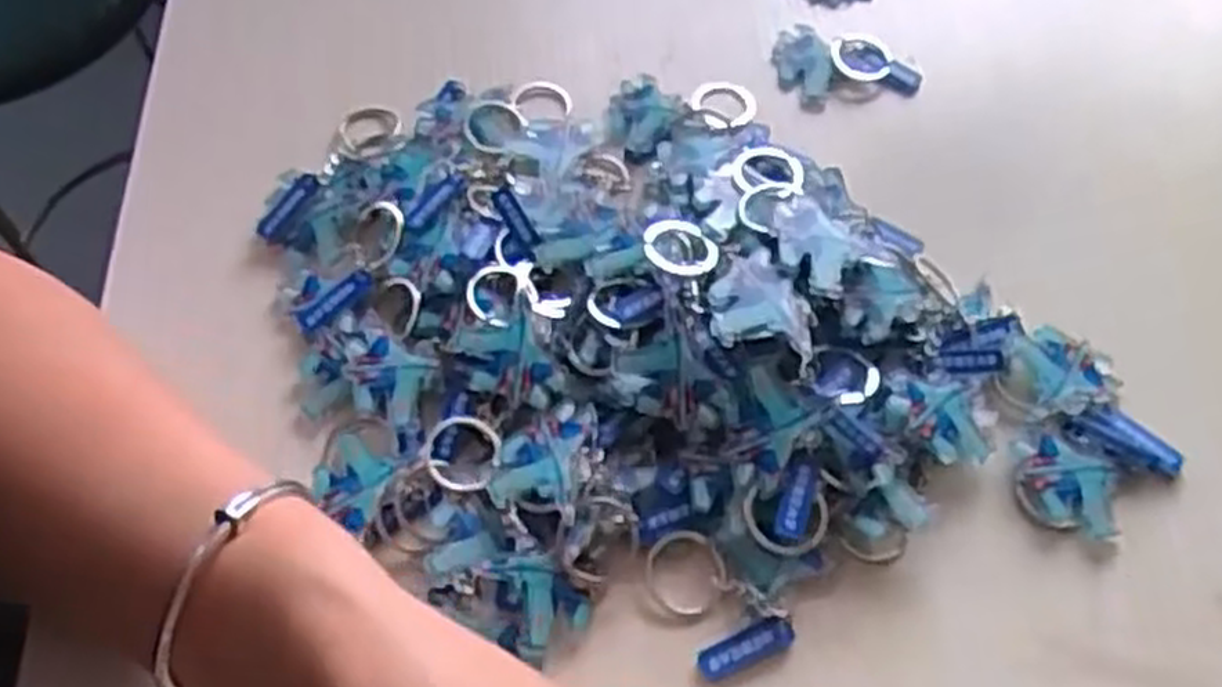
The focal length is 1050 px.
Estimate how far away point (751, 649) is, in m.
0.305
